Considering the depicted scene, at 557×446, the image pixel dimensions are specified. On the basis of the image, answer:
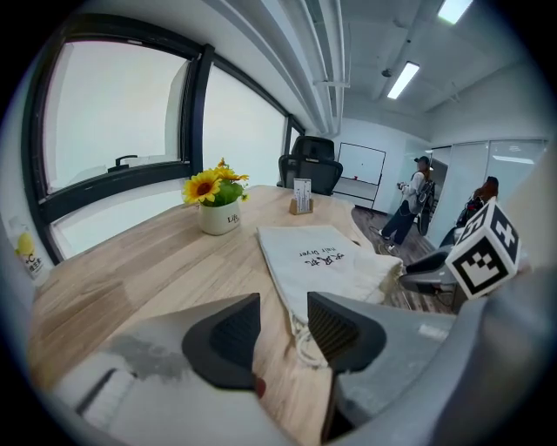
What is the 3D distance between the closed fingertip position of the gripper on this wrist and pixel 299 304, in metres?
0.095

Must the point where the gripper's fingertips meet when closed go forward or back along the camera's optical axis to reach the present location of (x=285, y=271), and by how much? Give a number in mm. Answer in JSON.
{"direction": "forward", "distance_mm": 130}

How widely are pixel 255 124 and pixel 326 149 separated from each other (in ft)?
2.906

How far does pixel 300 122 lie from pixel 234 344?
2.825 metres

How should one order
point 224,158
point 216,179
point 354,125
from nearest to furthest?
point 216,179, point 224,158, point 354,125

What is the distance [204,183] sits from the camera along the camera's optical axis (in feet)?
0.905

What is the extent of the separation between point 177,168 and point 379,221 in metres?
3.662

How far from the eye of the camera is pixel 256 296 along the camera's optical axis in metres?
0.102

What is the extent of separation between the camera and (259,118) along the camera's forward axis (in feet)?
4.027

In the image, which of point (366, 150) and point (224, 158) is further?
point (366, 150)

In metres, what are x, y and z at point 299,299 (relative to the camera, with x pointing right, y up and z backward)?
(0.028, -0.113, -0.187)

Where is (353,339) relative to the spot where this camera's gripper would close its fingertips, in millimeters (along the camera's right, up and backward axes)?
(30, -7, 58)

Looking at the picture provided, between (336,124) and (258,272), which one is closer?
(258,272)

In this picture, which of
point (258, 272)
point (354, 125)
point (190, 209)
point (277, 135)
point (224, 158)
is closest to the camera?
point (258, 272)

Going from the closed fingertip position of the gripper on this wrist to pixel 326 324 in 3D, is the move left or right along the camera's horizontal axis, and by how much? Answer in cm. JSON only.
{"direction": "right", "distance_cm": 2.4}

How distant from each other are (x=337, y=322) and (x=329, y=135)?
3.907 m

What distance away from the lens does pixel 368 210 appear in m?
3.265

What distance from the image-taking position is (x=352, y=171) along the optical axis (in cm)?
293.9

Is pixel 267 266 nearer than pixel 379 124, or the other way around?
pixel 267 266

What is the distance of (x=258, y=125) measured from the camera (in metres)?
1.246

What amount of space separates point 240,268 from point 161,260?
0.183m

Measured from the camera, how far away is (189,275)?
20.5cm

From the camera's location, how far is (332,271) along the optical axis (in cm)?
25.0

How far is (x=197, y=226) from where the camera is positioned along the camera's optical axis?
1.197ft

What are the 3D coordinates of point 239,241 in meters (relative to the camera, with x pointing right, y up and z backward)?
(-0.108, -0.040, -0.325)

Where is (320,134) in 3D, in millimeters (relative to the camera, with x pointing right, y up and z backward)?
(985, 2331, -2872)

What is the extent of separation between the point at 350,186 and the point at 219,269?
3.688 metres
